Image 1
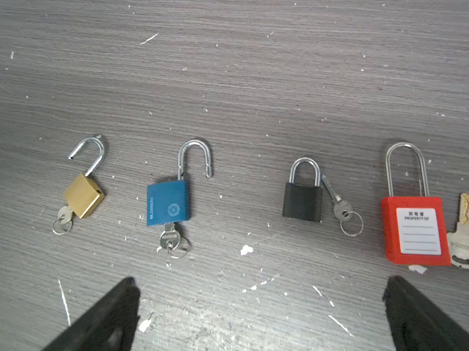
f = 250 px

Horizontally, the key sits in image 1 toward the right.
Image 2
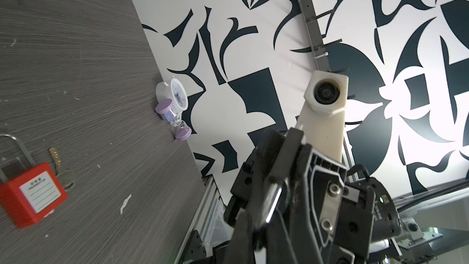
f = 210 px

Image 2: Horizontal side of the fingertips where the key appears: left
